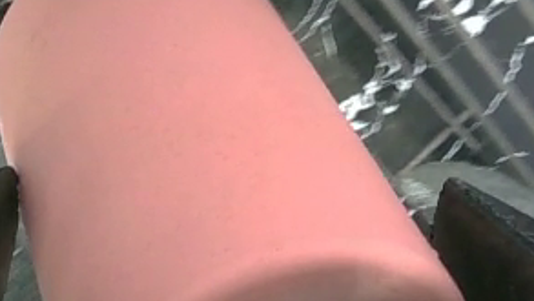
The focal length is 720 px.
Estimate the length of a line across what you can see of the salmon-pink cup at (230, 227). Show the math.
Physical span ≈ 6.2 cm
Opposite edges: (39, 279), (389, 185)
Apparent span = √((389 − 39)² + (279 − 185)²) = 362 px
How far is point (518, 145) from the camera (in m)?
0.308
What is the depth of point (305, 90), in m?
0.137
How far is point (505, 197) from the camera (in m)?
0.315
